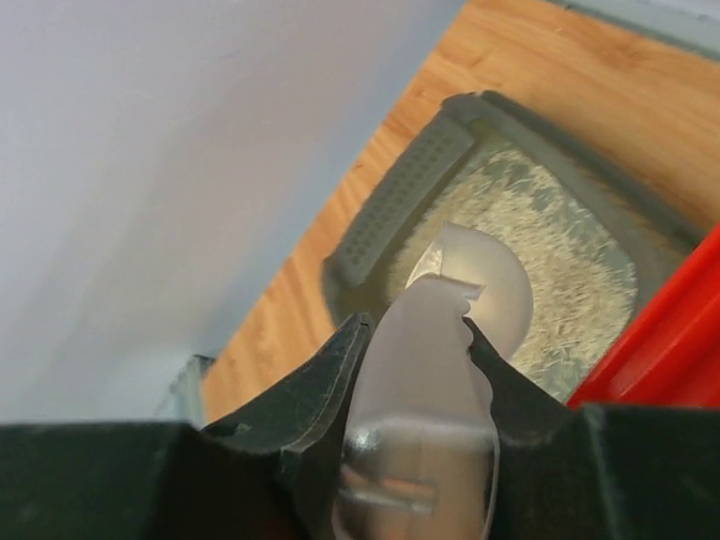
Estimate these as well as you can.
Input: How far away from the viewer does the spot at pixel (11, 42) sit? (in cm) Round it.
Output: Roughly 58 centimetres.
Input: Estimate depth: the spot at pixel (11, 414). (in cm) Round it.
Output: Looks like 86 centimetres.
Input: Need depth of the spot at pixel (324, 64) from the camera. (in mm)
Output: It's roughly 690 millimetres from the lens.
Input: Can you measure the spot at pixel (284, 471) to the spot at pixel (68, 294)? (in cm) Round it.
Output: Roughly 81 centimetres.
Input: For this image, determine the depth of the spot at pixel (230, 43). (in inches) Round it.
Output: The camera is 25 inches from the spot at pixel (230, 43).
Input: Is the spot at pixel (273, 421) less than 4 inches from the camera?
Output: yes
